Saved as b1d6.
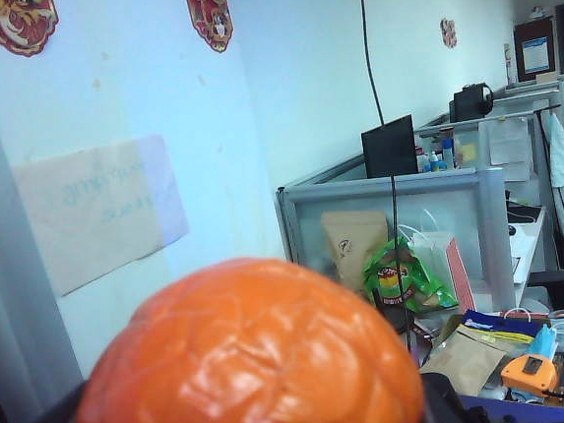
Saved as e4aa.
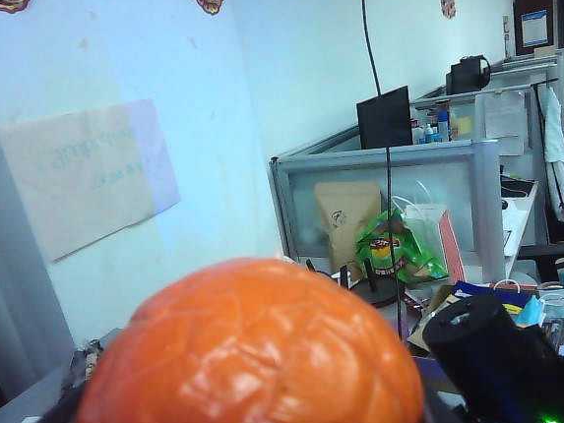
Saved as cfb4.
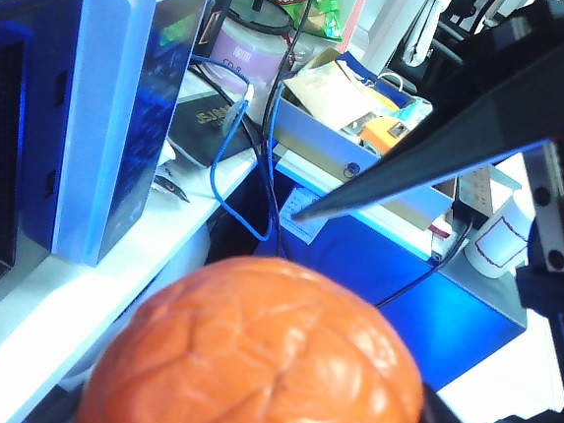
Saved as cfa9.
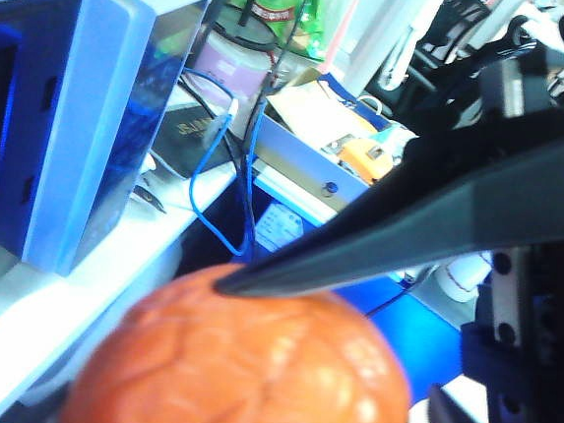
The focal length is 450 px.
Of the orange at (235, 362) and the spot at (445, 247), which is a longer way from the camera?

The spot at (445, 247).

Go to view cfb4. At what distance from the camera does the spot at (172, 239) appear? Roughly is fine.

47 centimeters.

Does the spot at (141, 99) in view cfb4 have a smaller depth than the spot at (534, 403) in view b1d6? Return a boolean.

True

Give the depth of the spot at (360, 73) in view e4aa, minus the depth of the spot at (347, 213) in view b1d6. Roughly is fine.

81 centimeters.

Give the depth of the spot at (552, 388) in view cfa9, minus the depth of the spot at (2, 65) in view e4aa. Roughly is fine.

-55 centimeters.

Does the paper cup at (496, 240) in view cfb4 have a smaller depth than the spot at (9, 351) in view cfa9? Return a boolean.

False

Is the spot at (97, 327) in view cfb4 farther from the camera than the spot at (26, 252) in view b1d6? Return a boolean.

False

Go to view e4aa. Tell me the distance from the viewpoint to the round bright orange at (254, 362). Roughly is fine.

8 centimeters.

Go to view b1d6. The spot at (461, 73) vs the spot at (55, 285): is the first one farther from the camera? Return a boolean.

True

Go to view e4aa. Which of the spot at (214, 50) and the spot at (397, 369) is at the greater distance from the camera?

The spot at (214, 50).

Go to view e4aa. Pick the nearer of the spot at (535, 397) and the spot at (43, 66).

The spot at (535, 397).

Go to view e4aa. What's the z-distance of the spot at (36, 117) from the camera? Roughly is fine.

70 centimeters.

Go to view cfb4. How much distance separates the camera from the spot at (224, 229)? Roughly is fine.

78 centimeters.

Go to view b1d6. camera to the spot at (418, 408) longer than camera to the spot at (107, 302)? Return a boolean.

False

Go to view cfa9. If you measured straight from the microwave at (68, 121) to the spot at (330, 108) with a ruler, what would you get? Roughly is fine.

51 centimeters.

